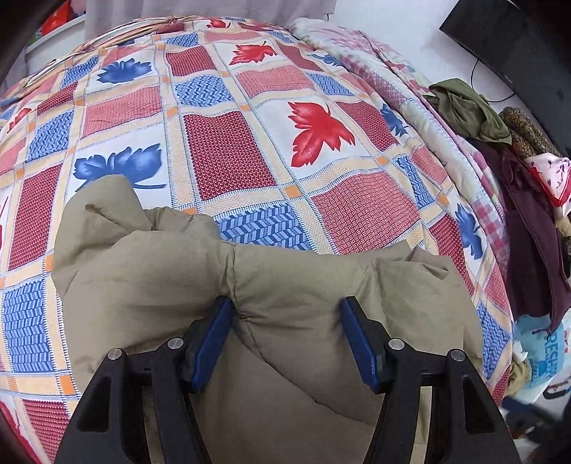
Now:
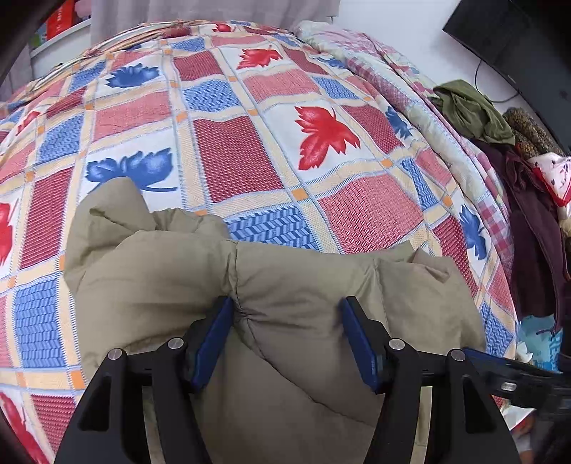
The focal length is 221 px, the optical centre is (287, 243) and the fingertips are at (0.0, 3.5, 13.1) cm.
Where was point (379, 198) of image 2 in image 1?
[374, 196]
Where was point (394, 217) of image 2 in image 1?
[390, 216]
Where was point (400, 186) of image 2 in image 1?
[395, 184]
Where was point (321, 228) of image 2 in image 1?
[314, 226]
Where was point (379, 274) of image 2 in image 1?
[377, 274]
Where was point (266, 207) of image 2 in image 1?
[258, 205]
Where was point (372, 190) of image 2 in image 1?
[367, 187]
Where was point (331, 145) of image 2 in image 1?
[325, 141]
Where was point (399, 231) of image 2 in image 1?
[395, 230]
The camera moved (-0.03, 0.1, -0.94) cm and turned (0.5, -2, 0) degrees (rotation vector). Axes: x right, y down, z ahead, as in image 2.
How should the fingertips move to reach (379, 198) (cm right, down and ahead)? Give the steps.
Same point in image 1: (374, 196)
Lens distortion: small
Corrected for the turn = (374, 196) rotated by (-0.5, 2, 0) degrees = (383, 197)
Shift in x = 383 - 379 = 4 px, too small to triangulate
Depth ~ 26.9 cm
Right of the camera ~ 12.1 cm
Down from the camera ~ -5.9 cm
From the fingertips = (right, down, depth) - fingertips = (12.1, -5.9, 26.9) - (0.0, 3.5, 13.1) = (12.1, -9.4, 13.8) cm
If I closed now, would that point be between the fingertips? no
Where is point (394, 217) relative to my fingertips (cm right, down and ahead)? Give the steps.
Same point in image 1: (390, 216)
Lens distortion: small
Corrected for the turn = (390, 216) rotated by (-0.5, 2, 0) degrees = (399, 218)
Shift in x = 399 - 394 = 5 px, too small to triangulate
Depth ~ 26.1 cm
Right of the camera ~ 13.9 cm
Down from the camera ~ -3.4 cm
From the fingertips = (right, down, depth) - fingertips = (13.9, -3.4, 26.1) - (0.0, 3.5, 13.1) = (13.9, -6.9, 13.0) cm
If I closed now, would that point be between the fingertips? no
